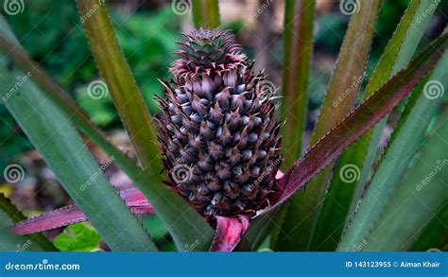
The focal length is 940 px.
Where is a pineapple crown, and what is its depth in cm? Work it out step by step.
Pixel: (207, 54)
Opposite edges: (170, 68), (240, 46)
Size in pixels = sqrt((240 - 170)^2 + (68 - 46)^2) = 73 px
Actual size ≈ 5.9 cm
Distance = focal length * actual size / size in pixels = 940 * 5.9 / 73 = 76.0 cm
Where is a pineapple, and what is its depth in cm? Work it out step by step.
Pixel: (217, 127)
Opposite edges: (202, 28), (231, 214)
Size in pixels = sqrt((231 - 202)^2 + (214 - 28)^2) = 188 px
Actual size ≈ 15.0 cm
Distance = focal length * actual size / size in pixels = 940 * 15.0 / 188 = 75.0 cm
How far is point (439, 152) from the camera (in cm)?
66.2
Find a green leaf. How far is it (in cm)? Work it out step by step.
Pixel: (78, 238)
Opposite edges: (54, 240), (100, 237)
Size in pixels = sqrt((100 - 54)^2 + (240 - 237)^2) = 46 px
Actual size ≈ 4.3 cm
Distance = focal length * actual size / size in pixels = 940 * 4.3 / 46 = 87.9 cm
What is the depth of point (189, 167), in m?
0.755
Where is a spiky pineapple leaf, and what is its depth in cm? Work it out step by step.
Pixel: (77, 215)
Opposite edges: (11, 228), (146, 199)
Size in pixels = sqrt((146 - 11)^2 + (228 - 199)^2) = 138 px
Actual size ≈ 11.2 cm
Distance = focal length * actual size / size in pixels = 940 * 11.2 / 138 = 76.3 cm
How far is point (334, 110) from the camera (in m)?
0.786
